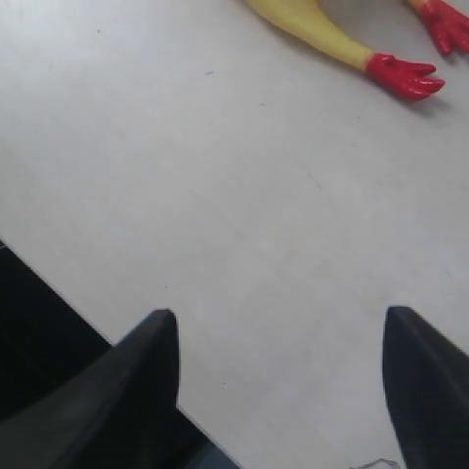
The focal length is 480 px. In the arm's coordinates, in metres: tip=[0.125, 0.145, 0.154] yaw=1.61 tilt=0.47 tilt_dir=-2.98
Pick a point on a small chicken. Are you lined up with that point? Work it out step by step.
Small chicken: pixel (303, 19)
Where the gripper would land: (292, 297)
Gap right in the image: about 0.005 m
Gap up in the image: about 0.171 m
Image right, in the arm's axes = (cos(yaw), sin(yaw)) = (cos(1.61), sin(1.61)) = (-0.039, 0.999)
Image up, in the arm's axes = (-sin(yaw), cos(yaw)) = (-0.999, -0.039)
Move = gap right * image right + gap up * image up = 0.005 * (-0.039, 0.999) + 0.171 * (-0.999, -0.039) = (-0.171, -0.002) m
New position = tip + move = (0.125, 0.145) + (-0.171, -0.002) = (-0.046, 0.143) m
Distance to move = sqrt((-0.171)^2 + (-0.002)^2) = 0.171 m
Lined up (within 0.02 m)? 0.171 >= 0.02, so no
